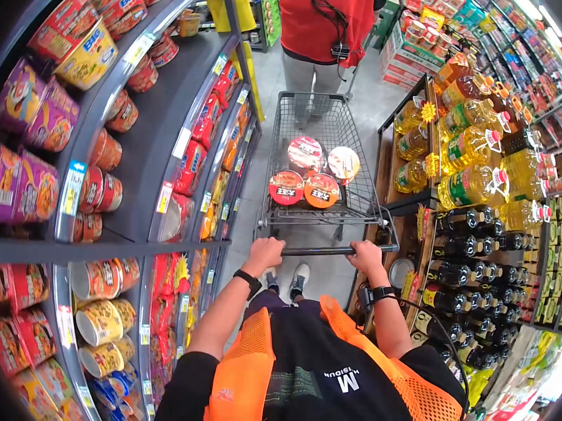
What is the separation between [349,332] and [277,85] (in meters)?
1.93

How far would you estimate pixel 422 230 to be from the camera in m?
0.78

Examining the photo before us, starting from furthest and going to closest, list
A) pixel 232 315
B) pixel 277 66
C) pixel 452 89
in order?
pixel 277 66, pixel 452 89, pixel 232 315

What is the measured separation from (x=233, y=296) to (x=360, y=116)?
69.01 inches

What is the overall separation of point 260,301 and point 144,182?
2.226 feet

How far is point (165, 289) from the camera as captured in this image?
28.00 inches

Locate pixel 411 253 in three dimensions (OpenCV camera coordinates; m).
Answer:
(0.714, 0.240, 1.014)

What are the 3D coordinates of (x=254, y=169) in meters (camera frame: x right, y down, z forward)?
(-0.199, -0.314, 1.615)

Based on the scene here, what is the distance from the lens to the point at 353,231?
155.2 centimetres

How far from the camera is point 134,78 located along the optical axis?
20.11 inches

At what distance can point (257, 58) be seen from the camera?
1.79 m

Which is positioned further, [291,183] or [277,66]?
[277,66]

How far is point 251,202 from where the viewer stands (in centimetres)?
163.7

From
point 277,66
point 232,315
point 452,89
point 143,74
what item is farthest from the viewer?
point 277,66

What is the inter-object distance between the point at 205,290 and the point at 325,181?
0.89 meters

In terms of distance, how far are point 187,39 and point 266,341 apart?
108.7cm

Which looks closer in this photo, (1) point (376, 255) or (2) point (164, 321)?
(1) point (376, 255)

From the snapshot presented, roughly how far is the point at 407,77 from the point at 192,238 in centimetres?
215.0

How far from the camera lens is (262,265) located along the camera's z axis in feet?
1.91

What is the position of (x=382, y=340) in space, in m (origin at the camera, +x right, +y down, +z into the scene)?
(0.255, 0.331, 0.432)

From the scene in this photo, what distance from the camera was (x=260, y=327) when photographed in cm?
44.8

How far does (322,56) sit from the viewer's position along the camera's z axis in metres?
0.77
